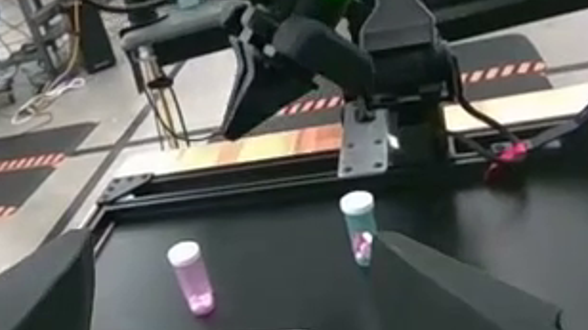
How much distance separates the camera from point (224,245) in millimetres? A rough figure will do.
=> Approximately 636 mm
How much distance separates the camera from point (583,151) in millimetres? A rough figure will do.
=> Approximately 632 mm
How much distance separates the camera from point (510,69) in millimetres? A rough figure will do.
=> Approximately 2868 mm
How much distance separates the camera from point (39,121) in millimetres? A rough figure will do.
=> Approximately 3701 mm
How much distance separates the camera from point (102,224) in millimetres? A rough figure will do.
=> Approximately 713 mm
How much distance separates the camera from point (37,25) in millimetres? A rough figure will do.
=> Approximately 3939 mm
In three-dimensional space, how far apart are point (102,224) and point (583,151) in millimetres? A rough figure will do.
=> Approximately 506 mm
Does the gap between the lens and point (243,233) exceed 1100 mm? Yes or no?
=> No
